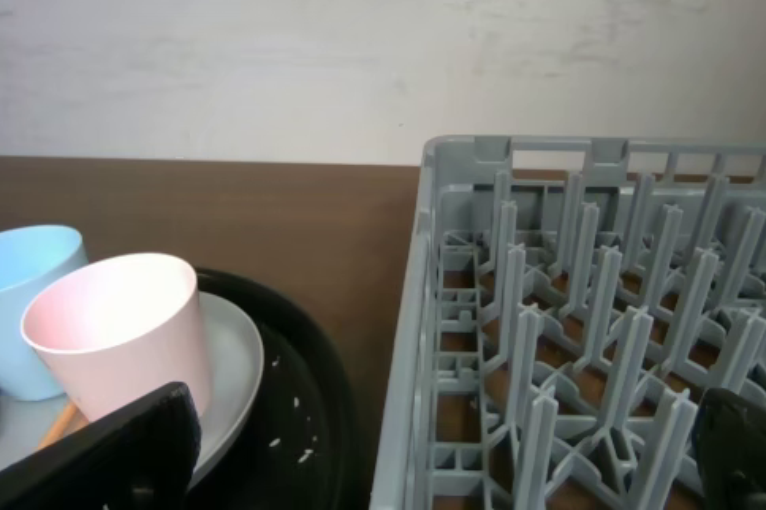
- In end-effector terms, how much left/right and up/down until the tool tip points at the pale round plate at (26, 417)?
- The offset is 235 millimeters to the left and 149 millimeters down.
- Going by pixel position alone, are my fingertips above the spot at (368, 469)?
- Yes.
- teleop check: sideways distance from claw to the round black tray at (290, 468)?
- My estimate is 77 millimeters to the left.
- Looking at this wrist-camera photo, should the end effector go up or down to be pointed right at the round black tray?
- Head down to aim at the round black tray.
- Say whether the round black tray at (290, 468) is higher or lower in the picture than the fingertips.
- The round black tray at (290, 468) is lower in the picture.
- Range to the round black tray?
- The depth is 262 millimeters.
